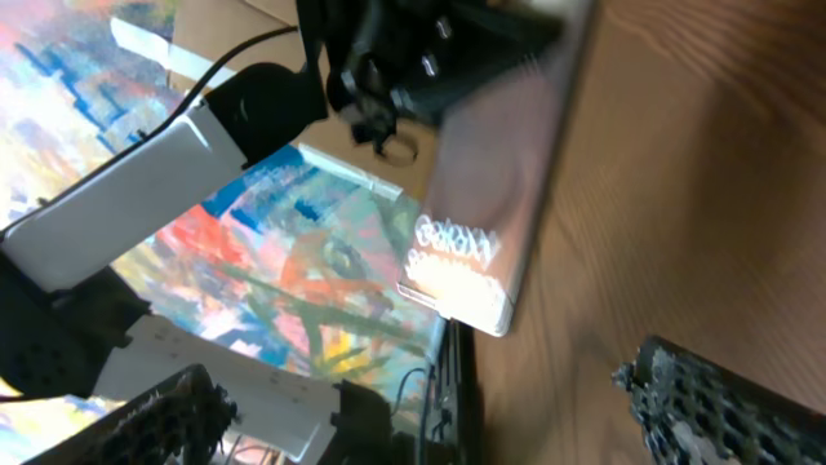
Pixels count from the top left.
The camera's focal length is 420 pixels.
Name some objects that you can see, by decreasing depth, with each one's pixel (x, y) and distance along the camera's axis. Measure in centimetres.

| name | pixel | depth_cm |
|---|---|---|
| colorful abstract painting | [293, 265] | 109.7 |
| brown cardboard box | [208, 29] | 75.5 |

